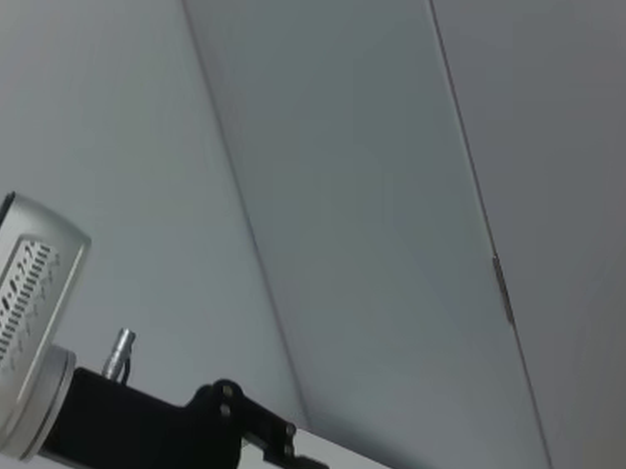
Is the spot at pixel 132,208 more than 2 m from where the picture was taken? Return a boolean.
False
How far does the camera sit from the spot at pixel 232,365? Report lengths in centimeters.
The depth is 101.3 cm.
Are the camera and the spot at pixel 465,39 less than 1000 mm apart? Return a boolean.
True
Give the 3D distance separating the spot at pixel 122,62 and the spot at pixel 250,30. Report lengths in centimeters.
I'd say 15.5 cm.
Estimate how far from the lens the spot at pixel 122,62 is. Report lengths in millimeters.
About 933 mm from the camera.
